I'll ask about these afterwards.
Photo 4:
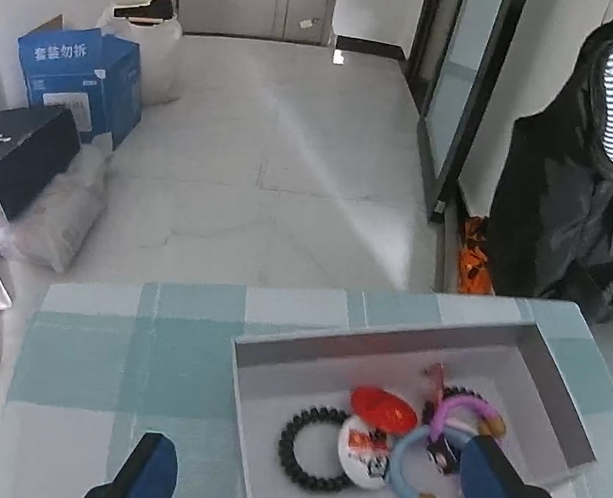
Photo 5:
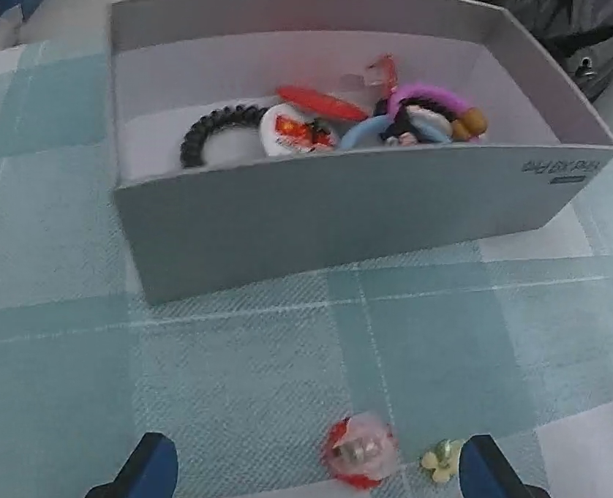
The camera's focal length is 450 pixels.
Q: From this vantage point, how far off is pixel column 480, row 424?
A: 5.7 in
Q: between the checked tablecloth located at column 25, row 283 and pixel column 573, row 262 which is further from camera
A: pixel column 573, row 262
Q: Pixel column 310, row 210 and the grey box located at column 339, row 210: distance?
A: 0.4 in
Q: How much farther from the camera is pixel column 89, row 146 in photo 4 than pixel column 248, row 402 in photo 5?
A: 35.1 in
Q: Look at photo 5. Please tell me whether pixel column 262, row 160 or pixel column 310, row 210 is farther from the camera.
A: pixel column 310, row 210
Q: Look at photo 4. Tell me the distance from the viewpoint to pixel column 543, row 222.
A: 18.1 in
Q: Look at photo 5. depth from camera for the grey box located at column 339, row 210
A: 5.2 in
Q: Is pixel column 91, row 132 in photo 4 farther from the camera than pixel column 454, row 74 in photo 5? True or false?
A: true
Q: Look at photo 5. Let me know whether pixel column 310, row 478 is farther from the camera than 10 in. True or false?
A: false
